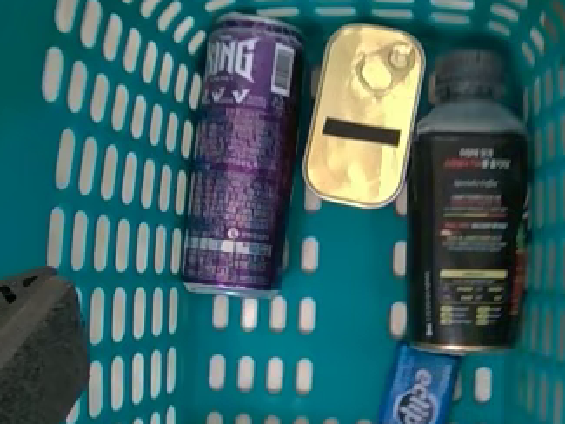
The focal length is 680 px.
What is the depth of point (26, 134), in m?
0.260
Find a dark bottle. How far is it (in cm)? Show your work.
Position in the image: (466, 212)
Edges: (459, 353), (475, 50)
Apparent size = √((475 − 459)² + (353 − 50)²) = 303 px
True size ≈ 16.7 cm
Depth = focal length × true size ÷ apparent size = 680 × 16.7 ÷ 303 = 37.5 cm
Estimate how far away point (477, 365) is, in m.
0.417
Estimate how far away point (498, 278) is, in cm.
35.5
